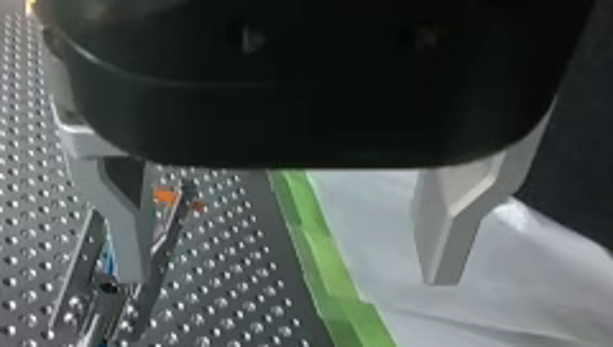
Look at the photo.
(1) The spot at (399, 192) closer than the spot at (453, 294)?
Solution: no
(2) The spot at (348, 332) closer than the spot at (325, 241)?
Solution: yes
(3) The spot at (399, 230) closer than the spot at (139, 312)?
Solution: no
